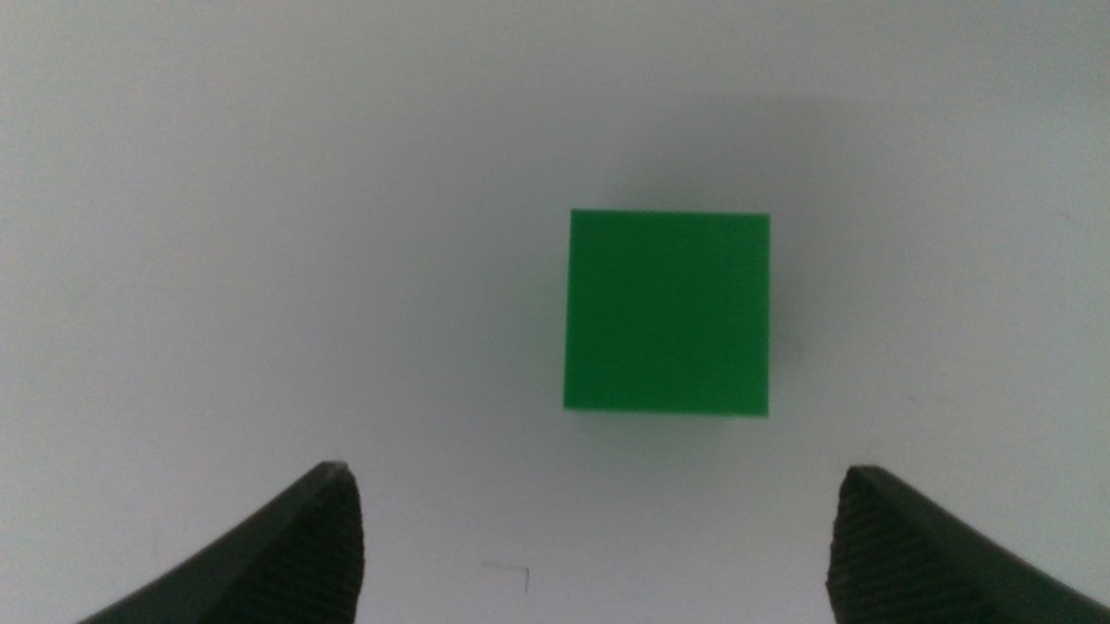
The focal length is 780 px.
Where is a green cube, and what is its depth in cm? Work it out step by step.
Pixel: (668, 311)
Opposite edges: (567, 310), (768, 315)
Apparent size = sqrt((768 - 567)**2 + (315 - 310)**2) = 201 px
Actual size ~ 4.9 cm
Depth = focal length * actual size / apparent size = 780 * 4.9 / 201 = 19.0 cm
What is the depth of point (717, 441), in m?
0.237
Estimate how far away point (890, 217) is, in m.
0.240
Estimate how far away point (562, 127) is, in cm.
24.7
